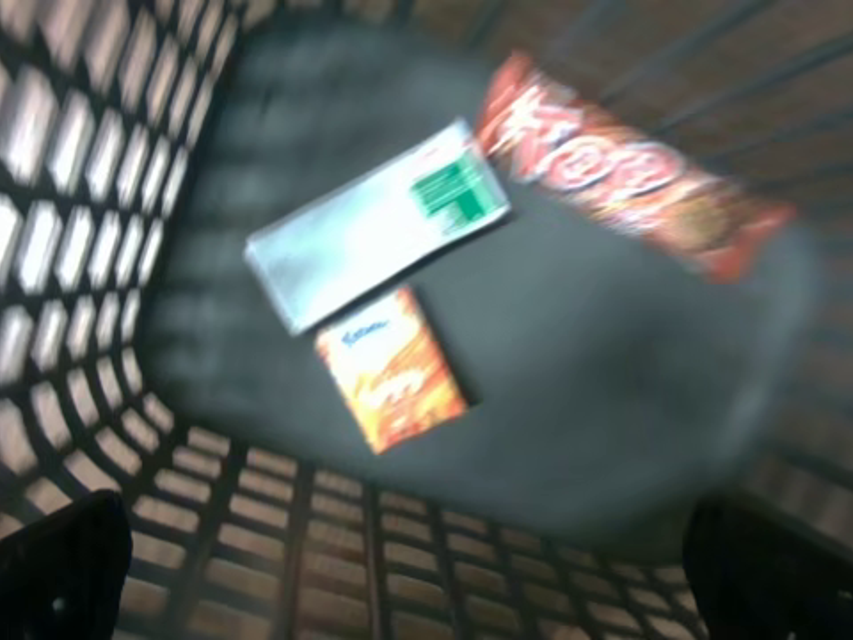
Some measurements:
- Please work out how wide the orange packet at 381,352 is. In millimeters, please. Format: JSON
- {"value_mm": 55}
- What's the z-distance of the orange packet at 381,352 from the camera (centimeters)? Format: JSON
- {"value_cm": 30.1}
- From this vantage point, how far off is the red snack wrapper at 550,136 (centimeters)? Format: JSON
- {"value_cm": 29.8}
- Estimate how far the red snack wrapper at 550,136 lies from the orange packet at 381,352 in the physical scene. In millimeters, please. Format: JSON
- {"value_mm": 142}
